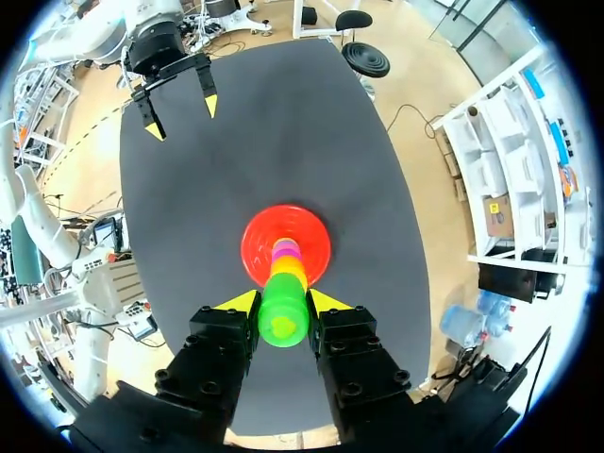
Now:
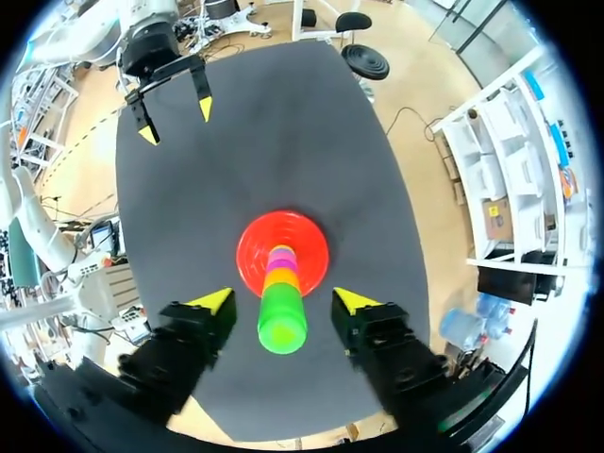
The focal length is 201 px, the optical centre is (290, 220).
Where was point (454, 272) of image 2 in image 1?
[455, 268]
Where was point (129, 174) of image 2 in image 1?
[134, 170]
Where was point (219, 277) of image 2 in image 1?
[223, 271]
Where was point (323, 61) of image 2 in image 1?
[324, 59]
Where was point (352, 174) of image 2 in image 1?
[353, 169]
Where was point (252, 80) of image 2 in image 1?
[255, 78]
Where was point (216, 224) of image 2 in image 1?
[221, 218]
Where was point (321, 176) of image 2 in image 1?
[323, 172]
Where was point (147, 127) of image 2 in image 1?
[154, 124]
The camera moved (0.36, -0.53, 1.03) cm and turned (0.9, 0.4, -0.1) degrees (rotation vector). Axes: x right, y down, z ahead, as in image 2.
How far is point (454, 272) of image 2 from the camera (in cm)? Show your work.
In image 1: (455, 268)
Lens distortion: too large to triangulate
Estimated depth ≈ 111.0 cm
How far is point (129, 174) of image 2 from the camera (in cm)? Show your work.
In image 1: (134, 170)
Lens distortion: too large to triangulate
Estimated depth ≈ 37.8 cm
